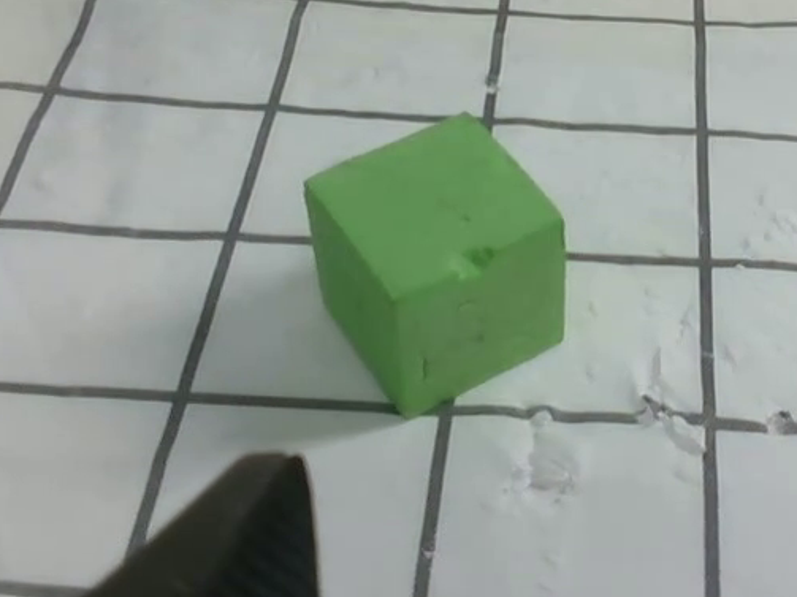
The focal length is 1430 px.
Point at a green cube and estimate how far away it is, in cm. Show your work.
Pixel: (438, 263)
Edges: (382, 146), (503, 371)
Size in the image = sqrt((503 - 382)**2 + (371 - 146)**2) = 255 px
Real size ~ 4.7 cm
Depth = focal length * real size / size in the image = 1430 * 4.7 / 255 = 26.4 cm
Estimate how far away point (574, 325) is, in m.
0.278
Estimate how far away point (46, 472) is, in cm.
25.0
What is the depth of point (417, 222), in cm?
24.8
